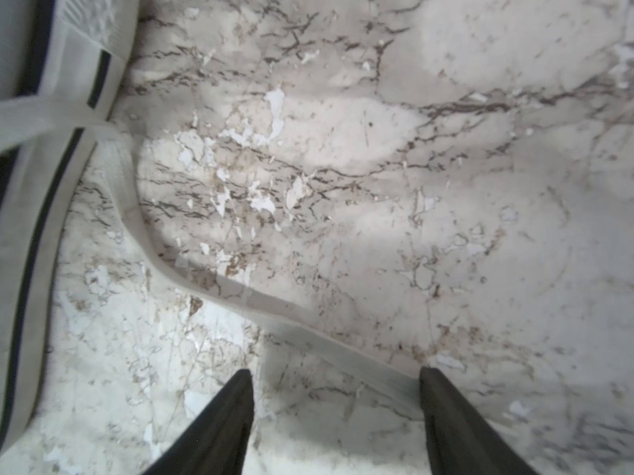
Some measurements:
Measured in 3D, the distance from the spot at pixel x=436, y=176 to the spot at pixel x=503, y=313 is 5.3 centimetres.
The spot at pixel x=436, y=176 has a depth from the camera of 9.6 centimetres.
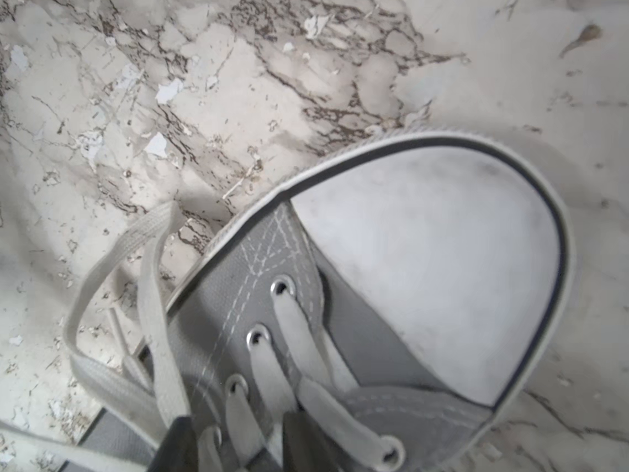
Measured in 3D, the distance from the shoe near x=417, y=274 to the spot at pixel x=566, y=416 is 8.0 centimetres.
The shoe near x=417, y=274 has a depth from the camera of 10.0 centimetres.
